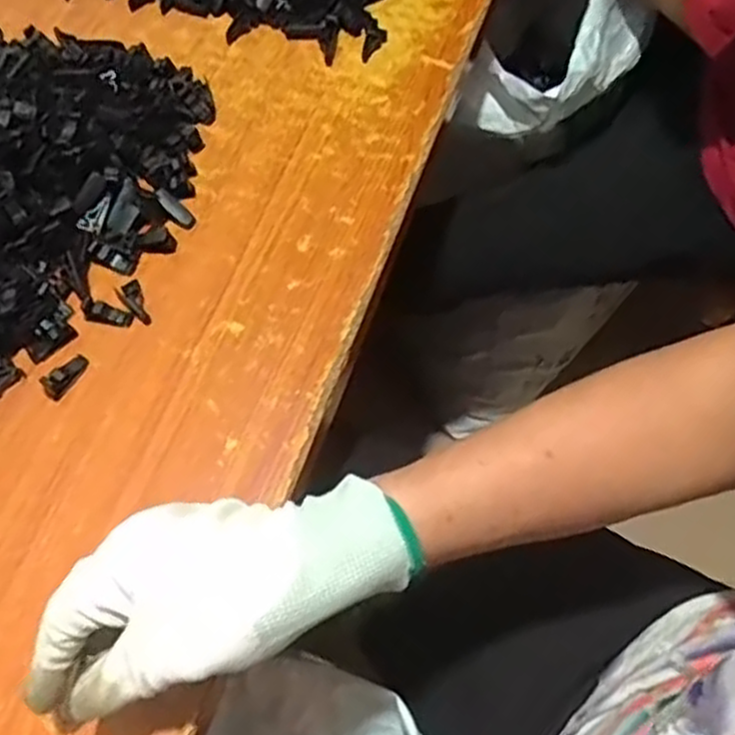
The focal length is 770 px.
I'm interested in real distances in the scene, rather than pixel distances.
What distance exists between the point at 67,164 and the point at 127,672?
1.073ft

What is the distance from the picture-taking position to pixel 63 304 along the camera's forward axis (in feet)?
1.604

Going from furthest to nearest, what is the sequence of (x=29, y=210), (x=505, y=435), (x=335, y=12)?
(x=335, y=12) → (x=29, y=210) → (x=505, y=435)

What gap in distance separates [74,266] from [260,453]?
0.174 meters

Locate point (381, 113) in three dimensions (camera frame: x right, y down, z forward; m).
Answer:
(0.010, -0.182, 0.554)

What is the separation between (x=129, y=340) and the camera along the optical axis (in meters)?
0.476

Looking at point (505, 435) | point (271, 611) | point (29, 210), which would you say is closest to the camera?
point (271, 611)

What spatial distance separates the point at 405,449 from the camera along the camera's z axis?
1.112 metres

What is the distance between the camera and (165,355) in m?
0.470

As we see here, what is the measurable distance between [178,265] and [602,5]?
435 mm

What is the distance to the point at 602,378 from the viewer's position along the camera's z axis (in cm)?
35.6

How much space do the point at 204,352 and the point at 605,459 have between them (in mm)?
248

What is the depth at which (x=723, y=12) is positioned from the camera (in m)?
0.562

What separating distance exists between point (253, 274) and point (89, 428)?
0.454ft

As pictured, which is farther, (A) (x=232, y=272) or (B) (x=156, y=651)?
(A) (x=232, y=272)

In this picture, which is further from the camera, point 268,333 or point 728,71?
point 728,71

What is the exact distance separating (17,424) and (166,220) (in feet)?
0.523

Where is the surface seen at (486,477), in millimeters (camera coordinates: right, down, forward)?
(51, 47, 330)

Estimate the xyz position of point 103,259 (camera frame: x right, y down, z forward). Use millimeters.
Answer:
(-169, -69, 496)

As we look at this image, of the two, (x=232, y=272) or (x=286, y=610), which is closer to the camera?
(x=286, y=610)

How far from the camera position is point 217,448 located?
0.441 meters

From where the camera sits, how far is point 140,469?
0.439 metres

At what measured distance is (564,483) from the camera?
334 millimetres
